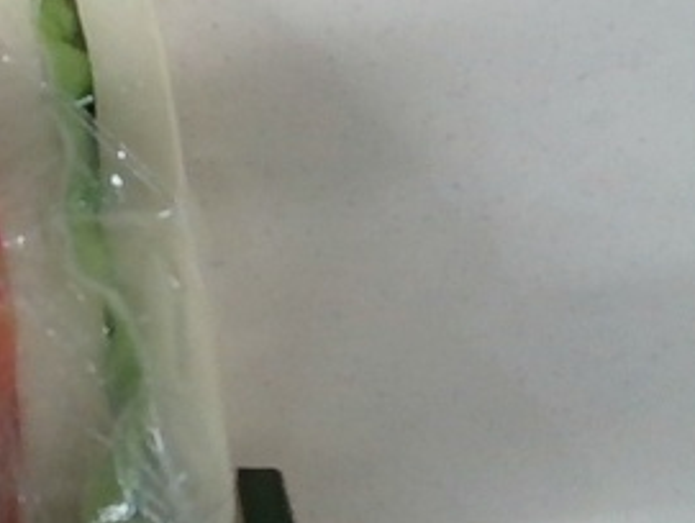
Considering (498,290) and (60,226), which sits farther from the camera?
(498,290)

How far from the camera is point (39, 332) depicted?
12.2 cm

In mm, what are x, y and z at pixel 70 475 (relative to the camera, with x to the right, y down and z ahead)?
(-34, 27, 121)

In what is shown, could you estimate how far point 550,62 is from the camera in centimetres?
17.9

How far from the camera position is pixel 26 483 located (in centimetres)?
12.0

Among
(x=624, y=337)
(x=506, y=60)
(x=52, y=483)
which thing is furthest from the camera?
(x=624, y=337)

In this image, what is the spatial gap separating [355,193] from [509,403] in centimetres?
5.3

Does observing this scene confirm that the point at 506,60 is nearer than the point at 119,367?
No

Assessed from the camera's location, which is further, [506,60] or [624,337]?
[624,337]

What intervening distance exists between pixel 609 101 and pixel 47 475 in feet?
0.382

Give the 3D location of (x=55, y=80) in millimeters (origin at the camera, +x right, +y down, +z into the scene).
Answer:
(-39, -24, 128)

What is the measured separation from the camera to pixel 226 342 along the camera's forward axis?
194 mm

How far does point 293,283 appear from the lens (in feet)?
0.627

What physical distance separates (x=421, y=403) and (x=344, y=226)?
0.132ft

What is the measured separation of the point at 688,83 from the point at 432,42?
1.75 inches

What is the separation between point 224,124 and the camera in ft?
0.584

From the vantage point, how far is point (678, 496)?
21.5 centimetres

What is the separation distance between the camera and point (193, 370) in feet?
0.420

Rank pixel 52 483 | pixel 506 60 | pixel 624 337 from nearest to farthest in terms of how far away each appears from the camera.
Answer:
pixel 52 483, pixel 506 60, pixel 624 337

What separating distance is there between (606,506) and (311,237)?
3.26 inches

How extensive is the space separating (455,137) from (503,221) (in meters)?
0.019

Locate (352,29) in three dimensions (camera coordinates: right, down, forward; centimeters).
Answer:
(0.1, -4.0, 17.4)

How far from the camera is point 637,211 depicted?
191mm
